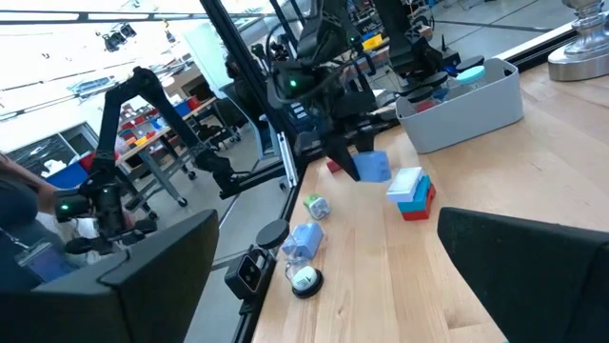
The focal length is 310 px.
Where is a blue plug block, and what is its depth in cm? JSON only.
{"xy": [371, 161], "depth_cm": 49.4}
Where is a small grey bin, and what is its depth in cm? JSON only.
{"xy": [477, 112], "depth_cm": 50.0}
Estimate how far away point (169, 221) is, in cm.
350.0
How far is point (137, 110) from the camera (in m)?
3.975
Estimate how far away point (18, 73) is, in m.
3.636
